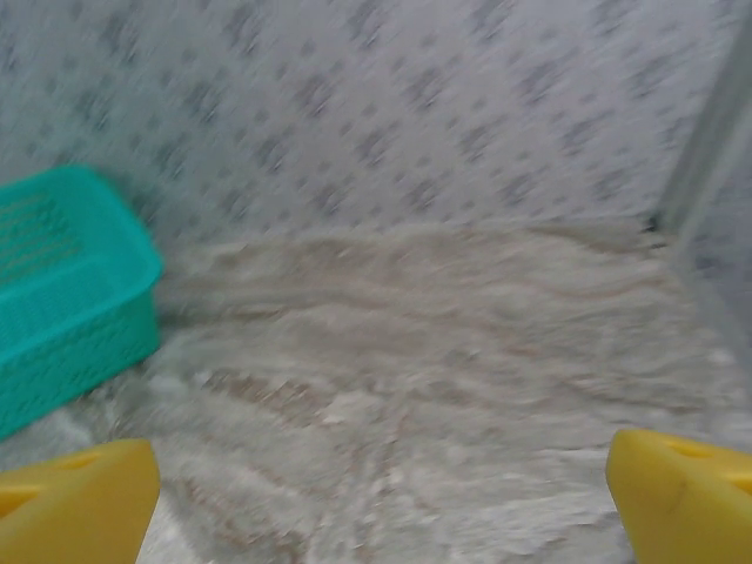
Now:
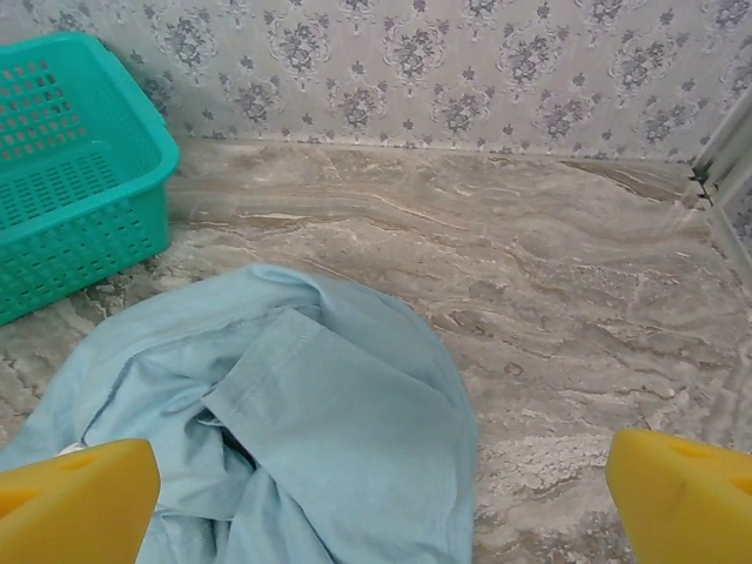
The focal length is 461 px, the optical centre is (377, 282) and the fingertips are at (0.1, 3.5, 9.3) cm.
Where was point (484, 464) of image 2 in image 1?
[470, 534]
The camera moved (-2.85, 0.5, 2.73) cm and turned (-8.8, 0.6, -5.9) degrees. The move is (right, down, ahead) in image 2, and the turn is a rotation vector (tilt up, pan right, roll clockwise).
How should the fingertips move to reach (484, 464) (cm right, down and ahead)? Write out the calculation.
In image 1: (470, 534)
Lens distortion: small
With the camera's turn undone = (470, 534) rotated by (8.8, -0.6, 5.9) degrees = (438, 455)
Shift in x = 438 - 484 = -46 px
Pixels from centre = 438 - 377 = 61 px
Depth = (focal length · move right - pixels from centre · move ahead) / shift = (461 · (-2.85) - 61 · 2.73) / (-46) = (-1313.85 - 166.53) / (-46) = -1480.38 / (-46) = 32.2 cm
Right of the camera = (x - centre x) · depth / focal length = (484 - 377) · 32.2 / 461 = 7.5 cm
Down from the camera = (y - centre y) · depth / focal length = (464 - 282) · 32.2 / 461 = 12.7 cm
Offset = (right, down, depth) - fingertips = (7.5, 12.7, 32.2) - (0.1, 3.5, 9.3) = (7.4, 9.2, 22.9) cm
Is that point where the fingertips would close? no
